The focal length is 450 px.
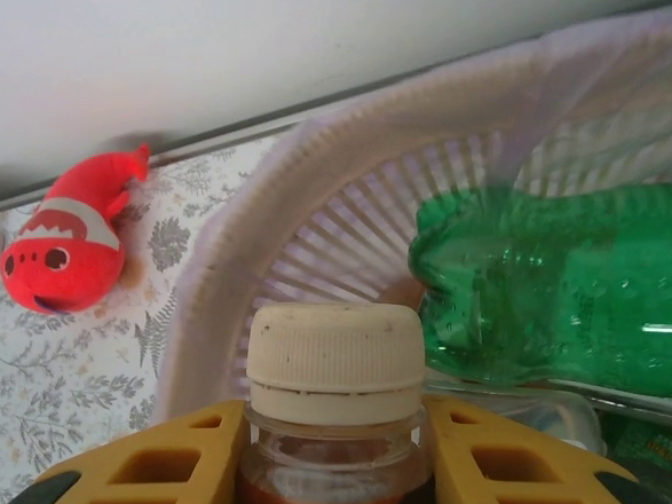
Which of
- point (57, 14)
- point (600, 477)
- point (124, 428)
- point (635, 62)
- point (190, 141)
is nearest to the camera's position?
point (600, 477)

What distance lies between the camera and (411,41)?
44.9 cm

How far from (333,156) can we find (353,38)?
37.4cm

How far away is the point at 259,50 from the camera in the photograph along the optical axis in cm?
44.9

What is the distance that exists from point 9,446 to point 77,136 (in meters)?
0.38

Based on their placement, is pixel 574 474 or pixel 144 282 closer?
pixel 574 474

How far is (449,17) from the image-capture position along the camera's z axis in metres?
0.42

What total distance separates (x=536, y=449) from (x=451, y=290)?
73mm

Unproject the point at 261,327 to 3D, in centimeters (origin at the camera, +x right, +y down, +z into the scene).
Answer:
(-1.3, 1.3, 7.8)

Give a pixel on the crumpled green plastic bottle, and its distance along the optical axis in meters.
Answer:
(561, 292), 0.131 meters

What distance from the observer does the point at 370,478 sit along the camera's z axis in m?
0.07

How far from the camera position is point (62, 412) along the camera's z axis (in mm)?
509

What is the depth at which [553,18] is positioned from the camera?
1.421ft

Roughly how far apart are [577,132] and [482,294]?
2.03 inches

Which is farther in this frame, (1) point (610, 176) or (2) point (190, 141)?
(2) point (190, 141)

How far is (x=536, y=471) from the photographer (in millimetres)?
68

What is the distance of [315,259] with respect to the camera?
0.467ft

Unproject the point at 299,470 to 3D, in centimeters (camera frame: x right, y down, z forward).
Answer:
(-0.6, 3.4, 6.9)
